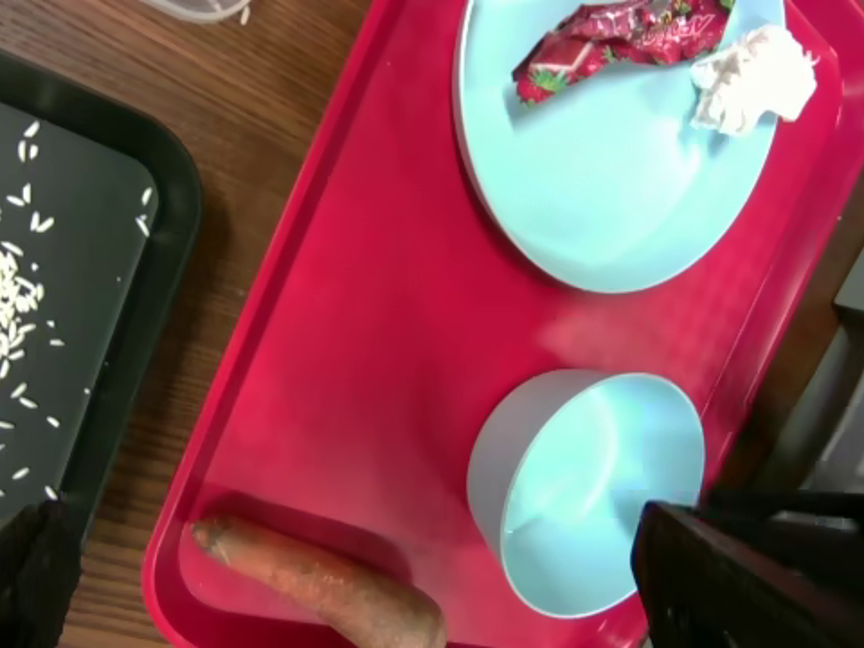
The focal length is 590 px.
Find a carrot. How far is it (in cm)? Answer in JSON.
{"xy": [317, 576], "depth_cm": 24.0}
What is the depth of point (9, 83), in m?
0.165
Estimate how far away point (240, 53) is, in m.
0.209
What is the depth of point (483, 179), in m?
0.249
